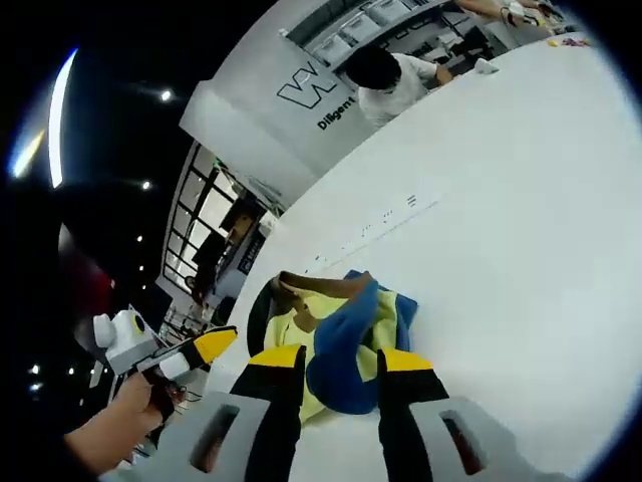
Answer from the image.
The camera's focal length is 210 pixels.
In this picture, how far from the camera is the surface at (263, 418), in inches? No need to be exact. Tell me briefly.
The camera is separated from the surface at (263, 418) by 2in.

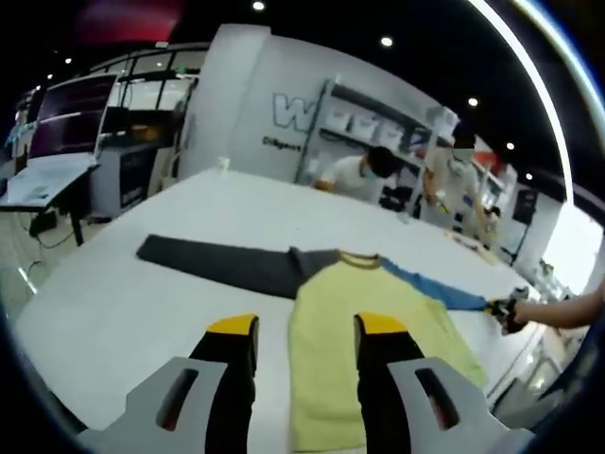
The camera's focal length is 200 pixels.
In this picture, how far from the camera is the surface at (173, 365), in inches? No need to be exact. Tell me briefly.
The camera is separated from the surface at (173, 365) by 2in.

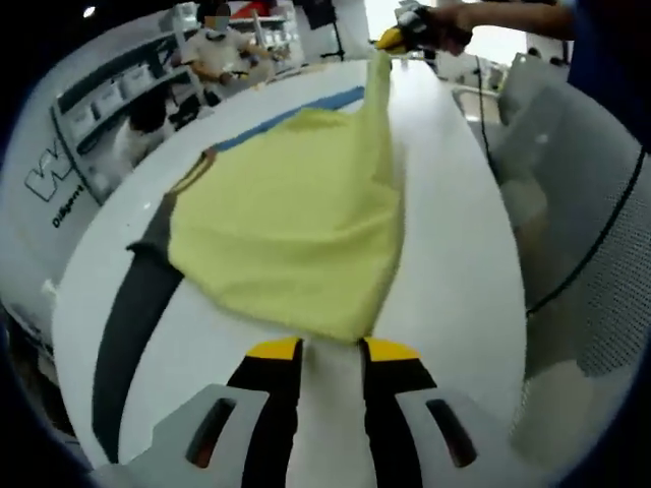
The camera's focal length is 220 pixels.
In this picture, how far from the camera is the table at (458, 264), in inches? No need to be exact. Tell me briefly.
The camera is separated from the table at (458, 264) by 6in.

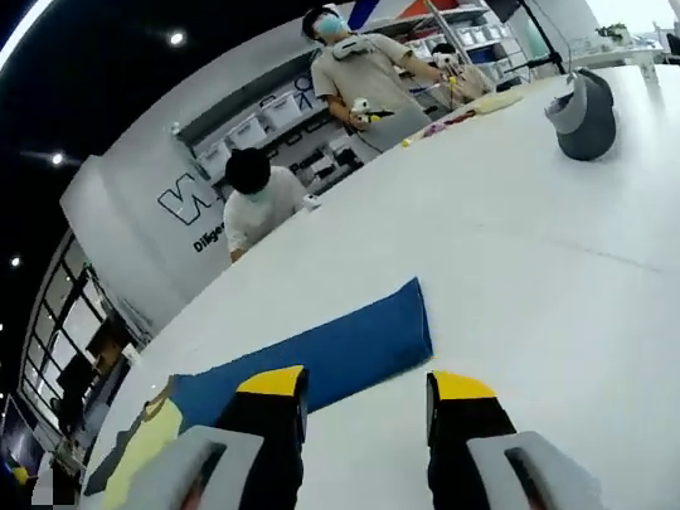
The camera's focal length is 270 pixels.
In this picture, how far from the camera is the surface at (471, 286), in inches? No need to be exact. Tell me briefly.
The camera is separated from the surface at (471, 286) by 10in.

